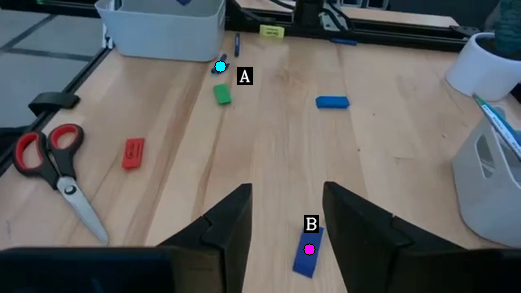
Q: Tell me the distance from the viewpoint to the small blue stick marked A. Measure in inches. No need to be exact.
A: 18 in
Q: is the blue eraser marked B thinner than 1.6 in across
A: Yes
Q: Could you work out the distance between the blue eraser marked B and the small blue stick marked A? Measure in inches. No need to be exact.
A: 13 in
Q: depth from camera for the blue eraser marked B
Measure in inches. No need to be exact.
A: 10 in
